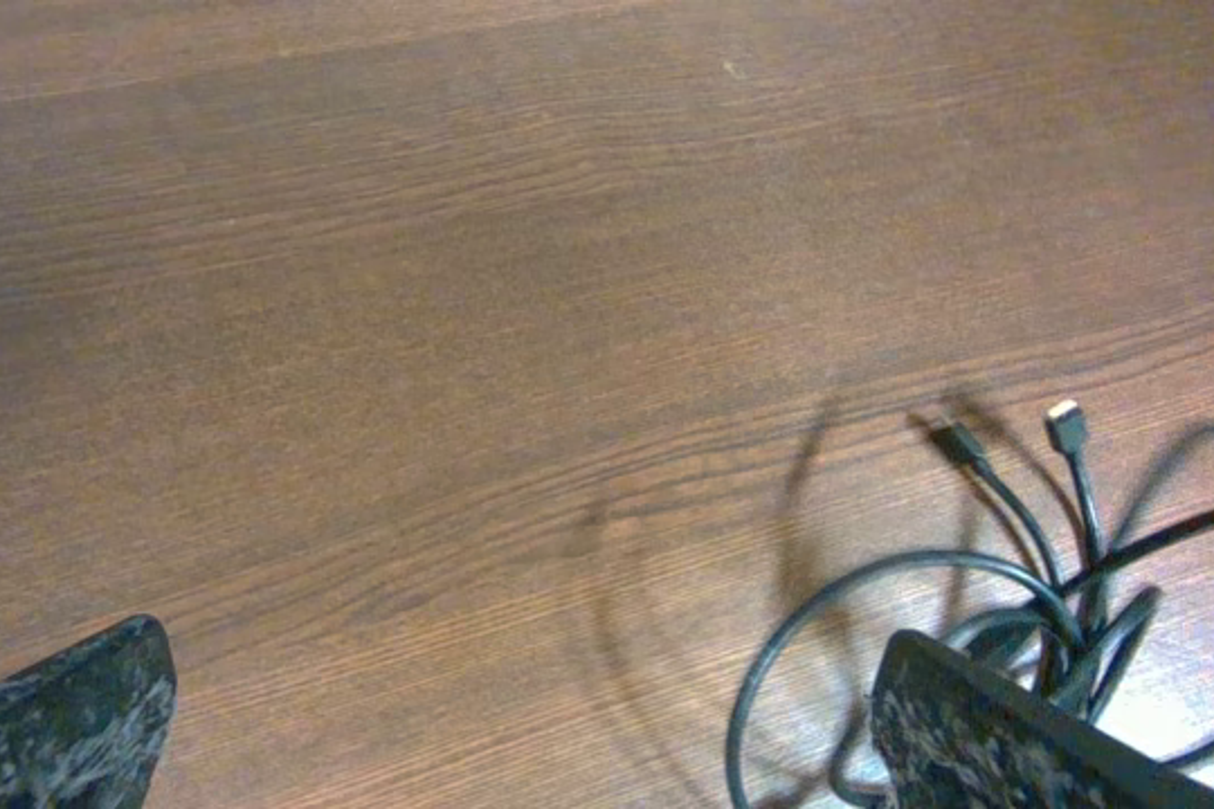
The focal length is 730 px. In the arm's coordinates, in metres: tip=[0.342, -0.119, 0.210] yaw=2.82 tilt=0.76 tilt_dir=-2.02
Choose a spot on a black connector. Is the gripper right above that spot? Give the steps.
Black connector: at (1064, 416)
Where the gripper would land: (469, 638)
Error right in the picture ≈ 0.298 m
Error up in the picture ≈ 0.110 m
Picture right, in the arm's axes = (cos(yaw), sin(yaw)) = (cos(2.82), sin(2.82)) = (-0.949, 0.316)
Picture up, in the arm's axes = (-sin(yaw), cos(yaw)) = (-0.316, -0.949)
Move = error right · picture right + error up · picture up = 0.298 · (-0.949, 0.316) + 0.110 · (-0.316, -0.949) = (-0.318, -0.010) m
Target = tip + move = (0.342, -0.119) + (-0.318, -0.010) = (0.024, -0.129) m
Length of the move = √((-0.318)² + (-0.010)²) = 0.318 m
Lined up (within 0.02 m)? 0.318 ≥ 0.02, so no
